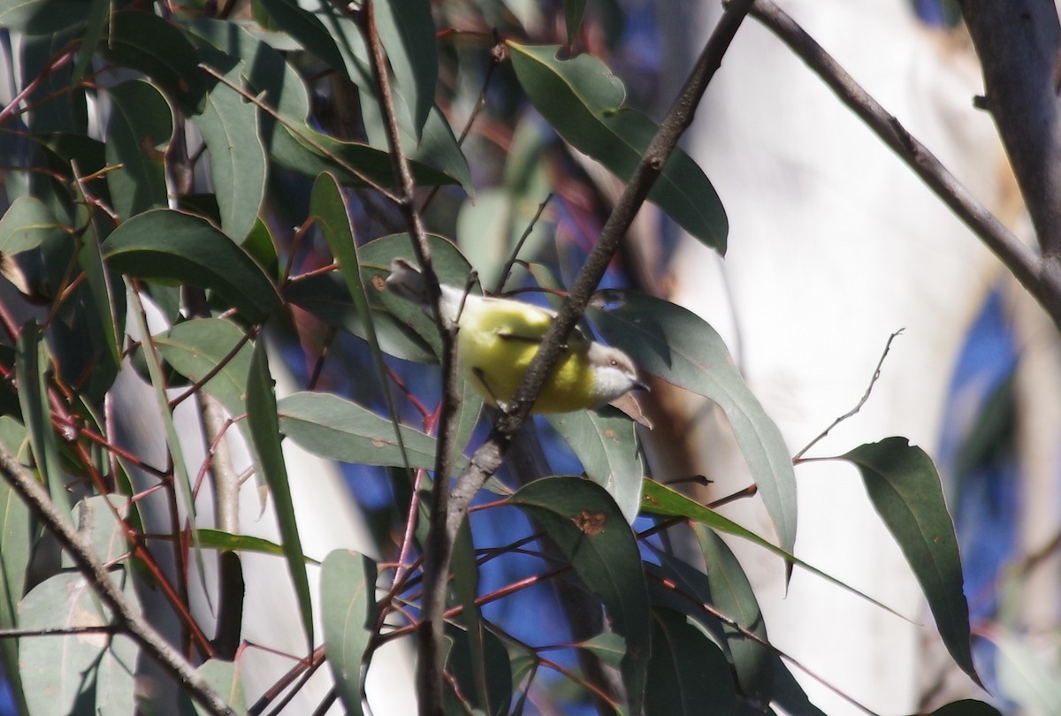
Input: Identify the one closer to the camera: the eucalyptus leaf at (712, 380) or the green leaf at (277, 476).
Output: the green leaf
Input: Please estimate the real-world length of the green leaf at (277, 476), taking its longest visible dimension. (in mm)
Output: 98 millimeters
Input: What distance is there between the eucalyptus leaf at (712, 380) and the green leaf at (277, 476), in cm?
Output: 21.0 centimeters
